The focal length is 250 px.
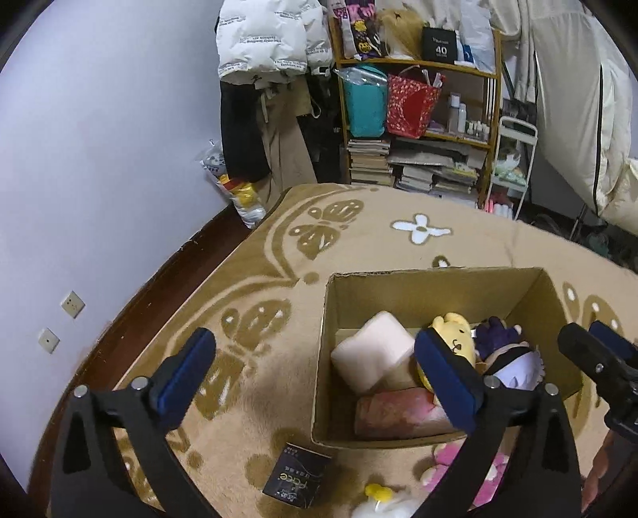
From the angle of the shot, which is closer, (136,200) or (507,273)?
(507,273)

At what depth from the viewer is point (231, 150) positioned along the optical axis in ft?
3.04

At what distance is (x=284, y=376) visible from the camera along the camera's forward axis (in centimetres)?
25.9

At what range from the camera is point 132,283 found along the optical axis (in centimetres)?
86.0

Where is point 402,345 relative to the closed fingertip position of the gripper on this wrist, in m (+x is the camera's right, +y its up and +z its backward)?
(0.083, -0.047, -0.085)

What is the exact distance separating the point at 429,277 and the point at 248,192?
1032mm

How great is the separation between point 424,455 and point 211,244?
4.128 ft

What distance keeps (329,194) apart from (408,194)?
0.602ft

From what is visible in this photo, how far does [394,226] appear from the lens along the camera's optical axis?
1.411 ft

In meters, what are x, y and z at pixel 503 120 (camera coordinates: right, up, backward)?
(0.759, 0.564, -0.652)

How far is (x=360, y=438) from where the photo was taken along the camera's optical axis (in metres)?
0.19

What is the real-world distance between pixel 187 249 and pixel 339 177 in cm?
83.4

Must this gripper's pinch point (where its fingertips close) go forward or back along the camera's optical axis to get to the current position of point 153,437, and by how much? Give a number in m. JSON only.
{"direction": "back", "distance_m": 0.089}

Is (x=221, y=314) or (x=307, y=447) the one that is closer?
(x=307, y=447)

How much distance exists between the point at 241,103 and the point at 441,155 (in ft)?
2.96

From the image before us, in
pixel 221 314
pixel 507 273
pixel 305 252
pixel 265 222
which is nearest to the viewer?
pixel 507 273

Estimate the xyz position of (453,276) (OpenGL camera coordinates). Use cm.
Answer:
(12.8, -1.5, -20.3)

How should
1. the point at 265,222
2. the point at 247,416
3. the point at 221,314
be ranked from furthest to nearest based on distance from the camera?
the point at 265,222, the point at 221,314, the point at 247,416

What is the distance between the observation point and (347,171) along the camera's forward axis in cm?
112.5

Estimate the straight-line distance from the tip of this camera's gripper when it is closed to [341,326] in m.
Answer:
0.16

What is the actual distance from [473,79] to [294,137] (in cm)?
92.7

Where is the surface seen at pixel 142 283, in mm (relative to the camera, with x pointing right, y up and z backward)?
(-781, -108, -909)

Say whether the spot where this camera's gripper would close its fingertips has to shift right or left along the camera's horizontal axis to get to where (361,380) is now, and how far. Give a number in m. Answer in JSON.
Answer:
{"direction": "right", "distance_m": 0.041}

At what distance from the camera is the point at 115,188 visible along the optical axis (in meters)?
0.69

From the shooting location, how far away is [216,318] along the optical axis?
34.0 cm

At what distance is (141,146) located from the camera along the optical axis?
72.5 centimetres

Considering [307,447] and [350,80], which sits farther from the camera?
[350,80]
